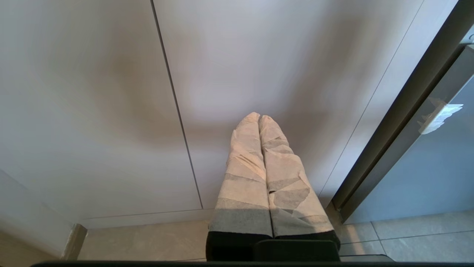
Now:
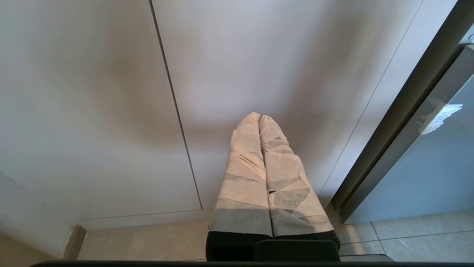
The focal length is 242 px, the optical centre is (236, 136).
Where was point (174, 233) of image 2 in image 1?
[175, 232]
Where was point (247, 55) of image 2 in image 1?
[248, 55]
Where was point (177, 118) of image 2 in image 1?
[178, 118]
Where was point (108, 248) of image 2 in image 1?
[108, 247]
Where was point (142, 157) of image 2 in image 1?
[143, 156]
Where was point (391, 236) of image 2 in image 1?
[392, 236]
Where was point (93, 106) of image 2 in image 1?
[94, 106]
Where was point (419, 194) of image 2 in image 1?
[419, 194]
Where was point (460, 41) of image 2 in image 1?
[461, 41]
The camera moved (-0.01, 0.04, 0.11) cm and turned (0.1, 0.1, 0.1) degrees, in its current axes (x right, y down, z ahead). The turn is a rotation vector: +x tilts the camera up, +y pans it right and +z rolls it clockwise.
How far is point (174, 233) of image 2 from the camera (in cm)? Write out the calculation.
Same point in image 1: (175, 232)
Lens distortion: small
Corrected for the turn = (175, 232) rotated by (-0.1, -0.1, -0.1) degrees = (175, 233)
Shift in x = 175 - 174 = 1 px, too small to triangulate
Depth by eye ~ 98.2 cm
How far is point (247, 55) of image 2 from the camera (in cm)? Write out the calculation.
Same point in image 1: (248, 55)
Lens distortion: small
Corrected for the turn = (248, 55) rotated by (-0.1, -0.1, -0.1) degrees = (247, 55)
Shift in x = 247 - 247 = 0 px, too small to triangulate
Depth by eye ~ 43.7 cm
